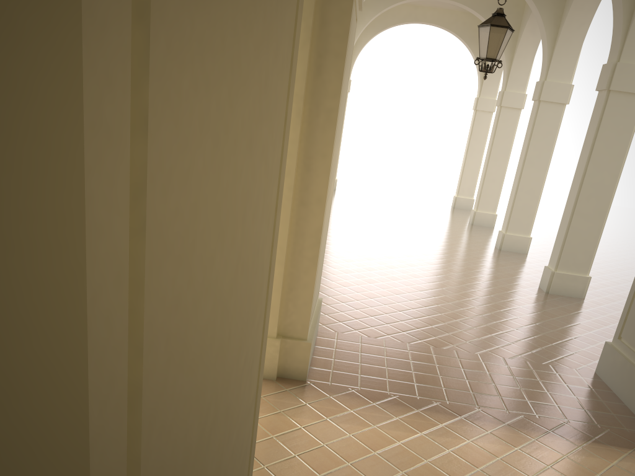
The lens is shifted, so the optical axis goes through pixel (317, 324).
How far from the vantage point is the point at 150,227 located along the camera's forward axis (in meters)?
0.67

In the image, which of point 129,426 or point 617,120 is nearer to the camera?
point 129,426

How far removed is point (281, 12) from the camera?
51.7 inches

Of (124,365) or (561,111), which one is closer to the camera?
(124,365)

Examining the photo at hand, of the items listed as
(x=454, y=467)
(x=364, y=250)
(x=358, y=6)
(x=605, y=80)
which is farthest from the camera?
(x=364, y=250)

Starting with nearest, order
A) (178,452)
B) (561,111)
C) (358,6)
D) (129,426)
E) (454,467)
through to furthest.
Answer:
1. (129,426)
2. (178,452)
3. (454,467)
4. (358,6)
5. (561,111)

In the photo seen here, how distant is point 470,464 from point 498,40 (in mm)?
5821

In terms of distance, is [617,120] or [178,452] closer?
[178,452]

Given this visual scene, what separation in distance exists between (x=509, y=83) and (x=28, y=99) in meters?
18.0

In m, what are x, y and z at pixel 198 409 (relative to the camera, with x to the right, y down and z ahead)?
(-0.24, 0.17, 1.08)

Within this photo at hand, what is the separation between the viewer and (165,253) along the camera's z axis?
29.2 inches

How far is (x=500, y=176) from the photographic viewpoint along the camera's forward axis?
55.4ft

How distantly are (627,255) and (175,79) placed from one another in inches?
702

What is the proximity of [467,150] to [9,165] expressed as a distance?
71.1ft

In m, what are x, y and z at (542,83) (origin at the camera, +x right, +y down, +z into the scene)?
(5.19, -5.54, 12.51)

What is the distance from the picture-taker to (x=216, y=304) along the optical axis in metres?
1.09

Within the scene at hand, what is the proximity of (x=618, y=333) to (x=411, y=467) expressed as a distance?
12.1 ft

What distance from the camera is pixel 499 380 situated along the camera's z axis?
6141 mm

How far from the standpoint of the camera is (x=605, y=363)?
21.5 feet

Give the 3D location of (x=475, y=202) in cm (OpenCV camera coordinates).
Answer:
(510, -394, 1749)

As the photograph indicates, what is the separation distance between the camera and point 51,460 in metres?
0.60

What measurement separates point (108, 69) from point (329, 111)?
14.6 ft

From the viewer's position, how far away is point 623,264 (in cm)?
1420
